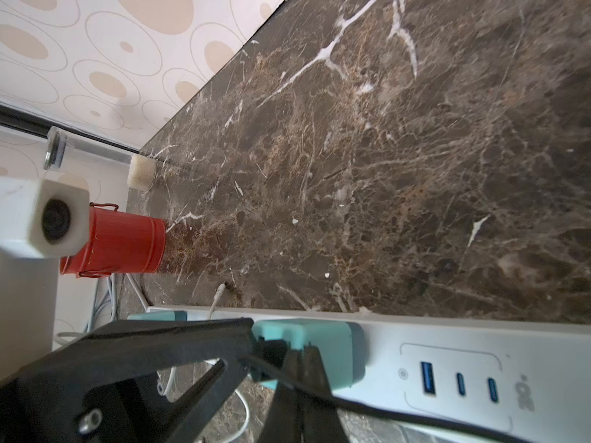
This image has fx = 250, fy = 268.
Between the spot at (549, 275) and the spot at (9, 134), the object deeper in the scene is the spot at (9, 134).
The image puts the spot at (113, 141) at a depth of 650 millimeters.
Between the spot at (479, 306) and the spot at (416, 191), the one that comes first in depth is the spot at (479, 306).
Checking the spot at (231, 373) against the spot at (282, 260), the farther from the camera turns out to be the spot at (282, 260).
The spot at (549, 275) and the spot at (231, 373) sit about 150 millimeters from each other.
